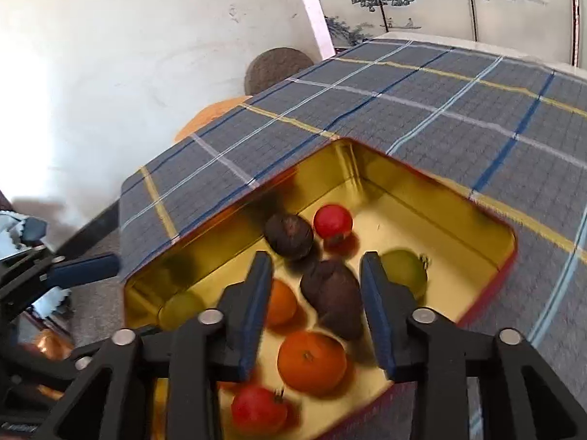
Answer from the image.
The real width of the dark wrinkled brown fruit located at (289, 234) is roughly four centimetres.
